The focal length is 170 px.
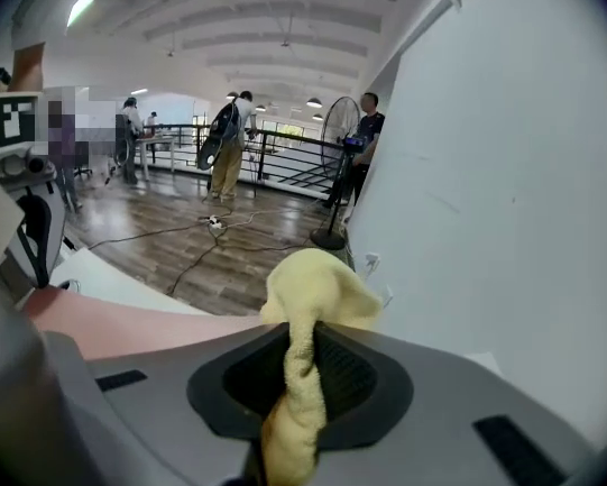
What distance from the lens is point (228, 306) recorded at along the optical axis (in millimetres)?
1013

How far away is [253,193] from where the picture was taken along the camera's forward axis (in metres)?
2.63

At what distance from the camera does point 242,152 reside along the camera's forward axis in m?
2.05

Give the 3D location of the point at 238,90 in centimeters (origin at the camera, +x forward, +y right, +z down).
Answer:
(347.1, -175.0, -409.9)

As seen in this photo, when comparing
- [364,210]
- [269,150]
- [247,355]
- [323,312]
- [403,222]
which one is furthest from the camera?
[269,150]

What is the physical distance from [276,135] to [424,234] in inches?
113.22

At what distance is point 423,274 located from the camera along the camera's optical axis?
0.58 metres

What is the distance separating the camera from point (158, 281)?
3.305 ft

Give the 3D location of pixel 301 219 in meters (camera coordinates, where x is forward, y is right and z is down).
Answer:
(2.220, -0.029, -0.311)

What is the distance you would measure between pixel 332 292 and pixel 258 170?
10.667 feet

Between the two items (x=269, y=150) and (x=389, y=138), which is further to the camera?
(x=269, y=150)

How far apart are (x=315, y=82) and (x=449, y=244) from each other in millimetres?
5200

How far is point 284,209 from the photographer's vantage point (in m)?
2.38

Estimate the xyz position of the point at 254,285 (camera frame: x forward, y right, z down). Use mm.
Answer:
(1201, -361, 314)

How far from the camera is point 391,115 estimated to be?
1273 mm

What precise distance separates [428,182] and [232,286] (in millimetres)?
1333

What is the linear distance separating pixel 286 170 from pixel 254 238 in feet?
6.29

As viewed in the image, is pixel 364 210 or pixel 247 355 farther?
pixel 364 210

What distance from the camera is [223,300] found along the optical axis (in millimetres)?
1043

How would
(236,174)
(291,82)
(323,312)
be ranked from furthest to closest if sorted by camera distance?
(291,82) → (236,174) → (323,312)

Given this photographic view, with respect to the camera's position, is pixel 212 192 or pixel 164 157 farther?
pixel 164 157

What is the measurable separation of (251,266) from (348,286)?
132.6 cm

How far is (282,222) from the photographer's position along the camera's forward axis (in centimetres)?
205.0
